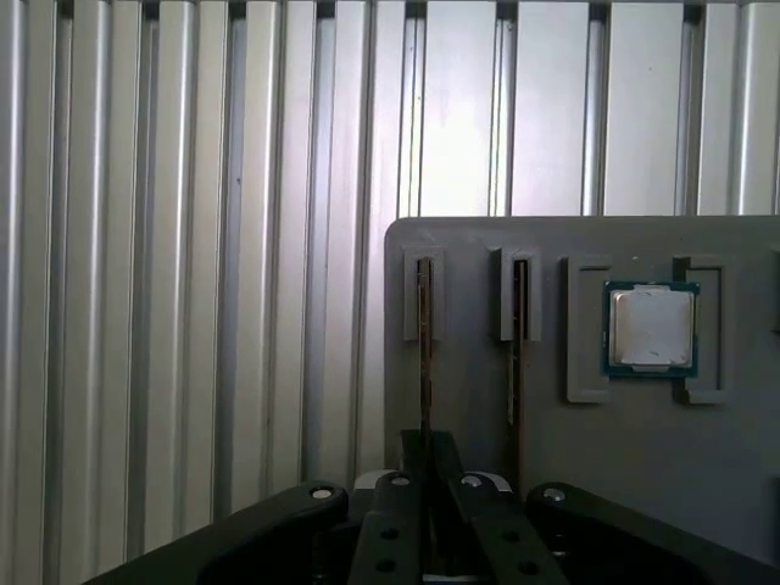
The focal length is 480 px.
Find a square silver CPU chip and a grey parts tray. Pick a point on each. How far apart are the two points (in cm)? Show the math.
Square silver CPU chip: pixel (651, 328), depth ≈ 18.5 cm
Grey parts tray: pixel (684, 450), depth ≈ 19.7 cm
Gap across the image ≈ 5.5 cm
Depth gap = 19.7 - 18.5 = 1.2 cm
Distance = √(gap across the image² + depth gap²) = √(5.5² + 1.2²) = 5.6 cm
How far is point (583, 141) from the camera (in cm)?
20.2
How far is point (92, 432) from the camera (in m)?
0.215
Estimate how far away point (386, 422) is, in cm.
20.4
